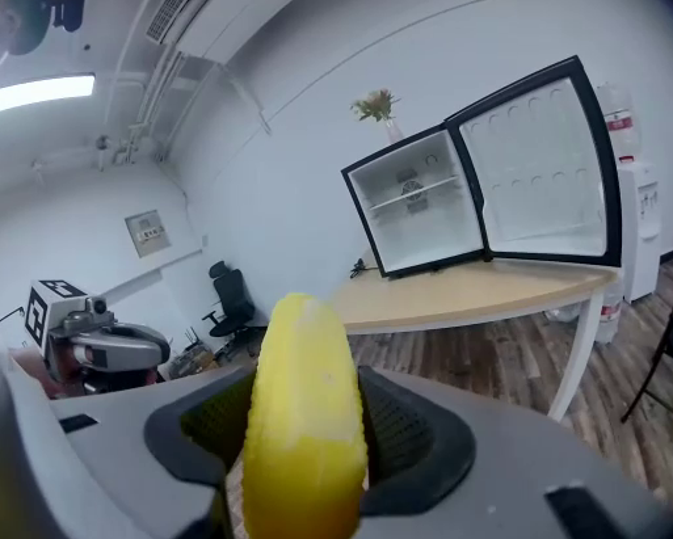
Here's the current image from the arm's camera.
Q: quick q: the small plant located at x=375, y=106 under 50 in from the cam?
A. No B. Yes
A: B
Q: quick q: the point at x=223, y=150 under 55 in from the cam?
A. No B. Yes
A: A
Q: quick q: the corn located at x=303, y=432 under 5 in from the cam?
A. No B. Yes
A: B
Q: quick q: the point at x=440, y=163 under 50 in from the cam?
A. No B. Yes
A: B
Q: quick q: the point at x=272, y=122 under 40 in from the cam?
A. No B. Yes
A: A
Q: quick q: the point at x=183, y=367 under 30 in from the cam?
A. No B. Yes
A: A
